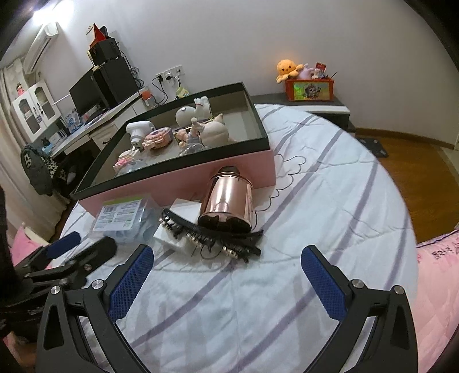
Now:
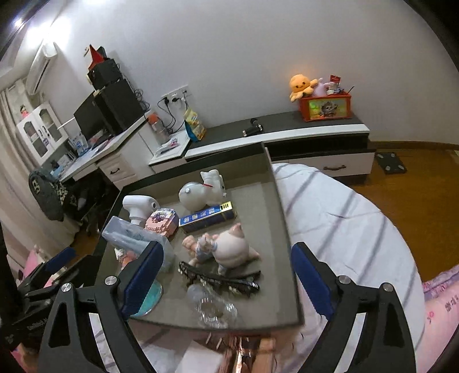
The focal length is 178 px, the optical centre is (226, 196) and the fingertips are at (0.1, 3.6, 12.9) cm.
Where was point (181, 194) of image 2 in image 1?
[178, 113]
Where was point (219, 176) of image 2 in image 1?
[208, 101]
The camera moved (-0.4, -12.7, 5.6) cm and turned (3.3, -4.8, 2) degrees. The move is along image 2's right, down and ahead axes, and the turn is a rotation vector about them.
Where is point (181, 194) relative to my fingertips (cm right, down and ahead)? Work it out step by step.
Match in image 1: (178, 113)
Lens distortion: too large to triangulate
Depth by eye: about 24.8 cm
Right of the camera = (x - centre x) * depth / focal length = (181 - 226) * 24.8 / 178 = -6.3 cm
Down from the camera = (y - centre y) * depth / focal length = (194 - 196) * 24.8 / 178 = -0.3 cm
From the fingertips = (right, down, depth) - fingertips = (-6.3, -0.3, 24.8) - (0.1, 3.6, 12.9) = (-6.4, -3.9, 11.9) cm
Between the fingers? no
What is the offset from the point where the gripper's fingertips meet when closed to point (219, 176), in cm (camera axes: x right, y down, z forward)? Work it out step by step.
Match in image 1: (208, 101)
Lens distortion: too large to triangulate
Depth by eye: about 24.4 cm
Right of the camera = (x - centre x) * depth / focal length = (219 - 226) * 24.4 / 178 = -1.0 cm
Down from the camera = (y - centre y) * depth / focal length = (176 - 196) * 24.4 / 178 = -2.7 cm
From the fingertips = (right, down, depth) - fingertips = (-1.0, -2.7, 24.4) - (0.1, 3.6, 12.9) = (-1.1, -6.3, 11.5) cm
Between the fingers? no
